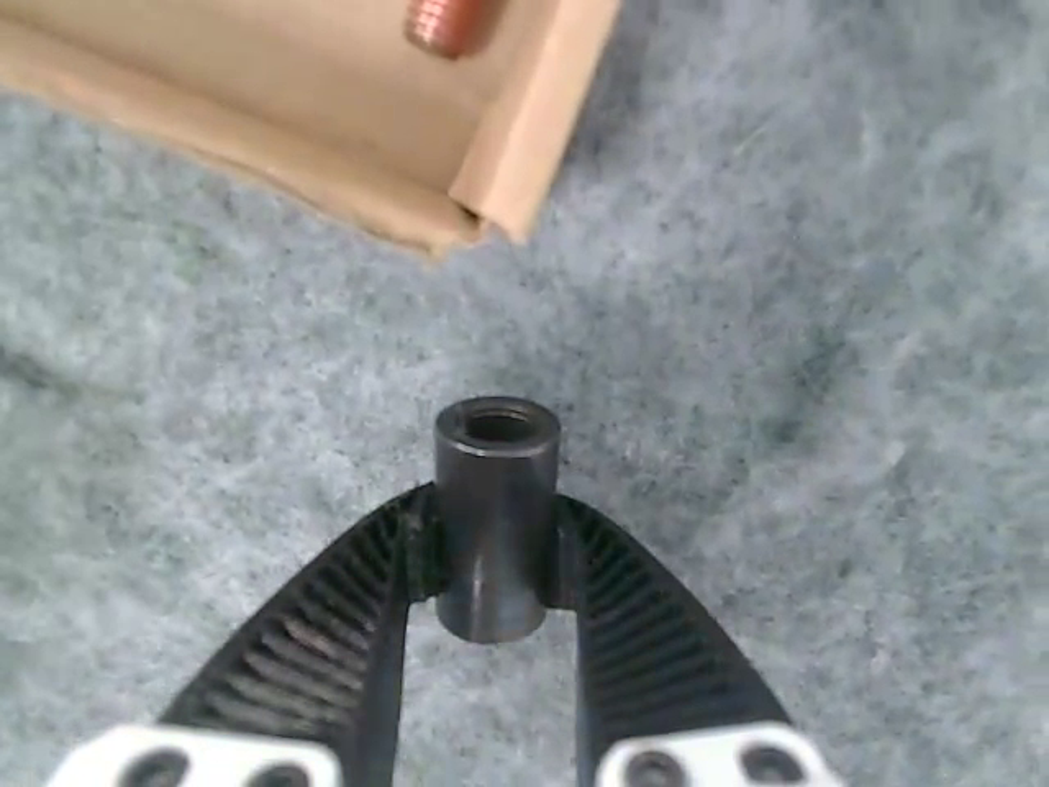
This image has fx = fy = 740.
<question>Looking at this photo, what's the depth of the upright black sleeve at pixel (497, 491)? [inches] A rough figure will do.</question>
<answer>4</answer>
